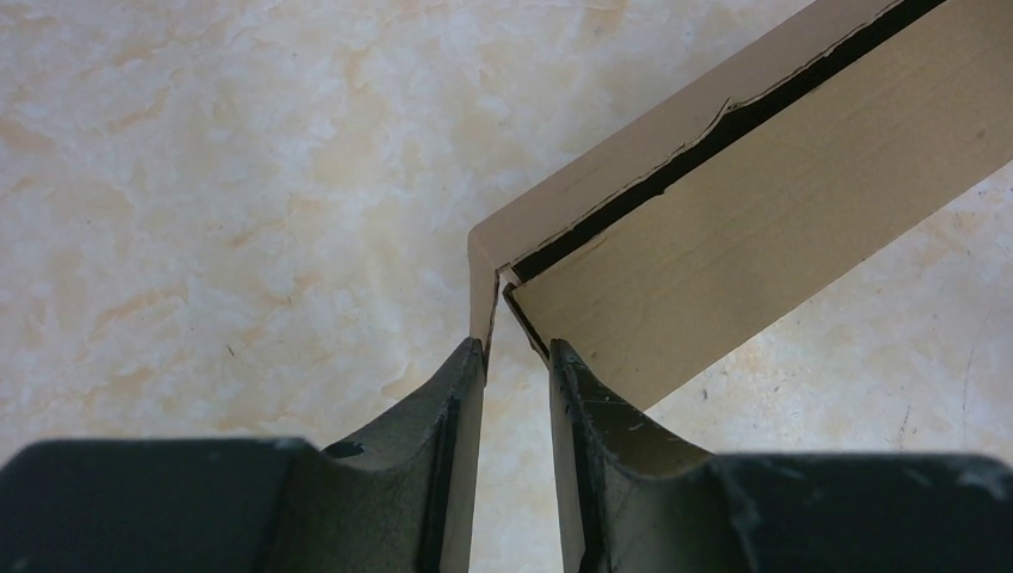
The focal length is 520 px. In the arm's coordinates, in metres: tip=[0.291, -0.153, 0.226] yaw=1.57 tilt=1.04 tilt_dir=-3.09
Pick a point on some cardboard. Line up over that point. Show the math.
Cardboard: at (726, 205)
Spot straight below the gripper: (542, 366)
Gap right in the picture ≈ 0.070 m
Gap up in the picture ≈ 0.050 m
Picture right, in the arm's axes = (cos(yaw), sin(yaw)) = (cos(1.57), sin(1.57)) = (0.001, 1.000)
Picture up, in the arm's axes = (-sin(yaw), cos(yaw)) = (-1.000, 0.001)
Move = gap right · picture right + gap up · picture up = 0.070 · (0.001, 1.000) + 0.050 · (-1.000, 0.001) = (-0.050, 0.070) m
Target = tip + move = (0.291, -0.153) + (-0.050, 0.070) = (0.241, -0.083) m
Distance to move = √((-0.050)² + 0.070²) = 0.086 m
Lined up to begin with (within 0.02 m)? 0.086 ≥ 0.02, so no
